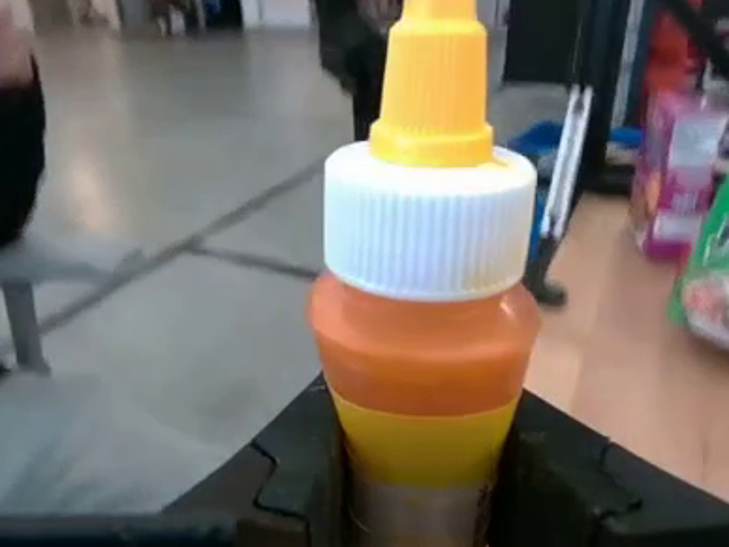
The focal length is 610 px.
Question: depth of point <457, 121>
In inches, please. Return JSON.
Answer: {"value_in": 2.8}

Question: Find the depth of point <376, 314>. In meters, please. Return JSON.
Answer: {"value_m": 0.075}

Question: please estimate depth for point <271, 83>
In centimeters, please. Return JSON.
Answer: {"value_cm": 530.9}

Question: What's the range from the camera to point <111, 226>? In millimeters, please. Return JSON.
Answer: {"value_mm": 2804}

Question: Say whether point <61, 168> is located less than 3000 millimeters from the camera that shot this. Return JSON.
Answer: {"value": false}

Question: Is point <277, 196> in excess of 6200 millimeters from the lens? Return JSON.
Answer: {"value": false}

